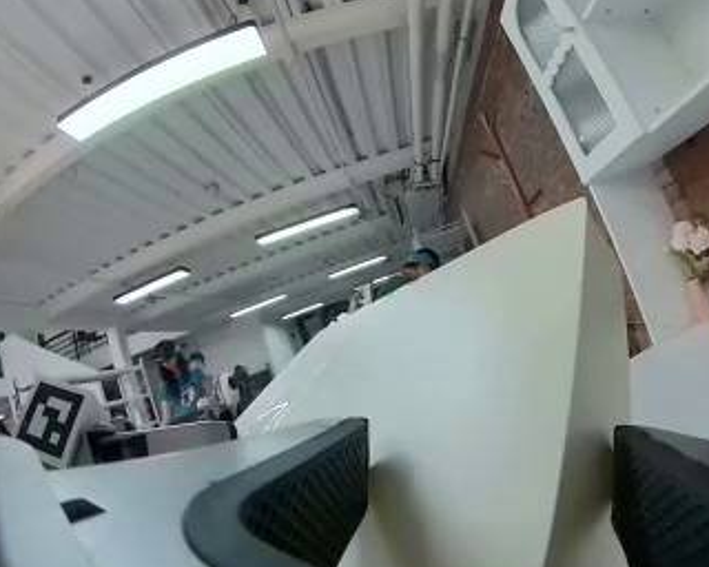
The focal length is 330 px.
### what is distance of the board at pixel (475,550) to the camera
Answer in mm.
61mm

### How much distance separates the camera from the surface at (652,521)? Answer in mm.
45mm

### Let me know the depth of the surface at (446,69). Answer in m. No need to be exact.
1.94m

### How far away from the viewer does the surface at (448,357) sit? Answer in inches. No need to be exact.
4in

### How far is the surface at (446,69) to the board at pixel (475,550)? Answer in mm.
2441mm

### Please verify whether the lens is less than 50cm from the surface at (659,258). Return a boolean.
False

